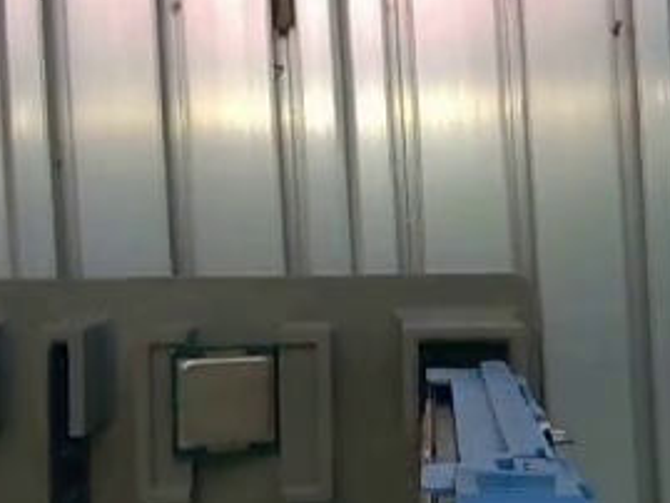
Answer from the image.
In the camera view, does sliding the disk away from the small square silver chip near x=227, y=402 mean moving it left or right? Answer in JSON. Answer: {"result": "right"}
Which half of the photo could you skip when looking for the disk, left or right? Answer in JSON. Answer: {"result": "left"}
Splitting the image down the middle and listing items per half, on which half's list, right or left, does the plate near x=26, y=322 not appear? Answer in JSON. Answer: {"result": "right"}
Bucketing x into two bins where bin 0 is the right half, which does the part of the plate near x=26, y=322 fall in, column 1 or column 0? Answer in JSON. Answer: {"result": "column 1"}
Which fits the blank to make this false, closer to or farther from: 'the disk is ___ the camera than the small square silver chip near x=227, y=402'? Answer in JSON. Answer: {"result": "farther from"}
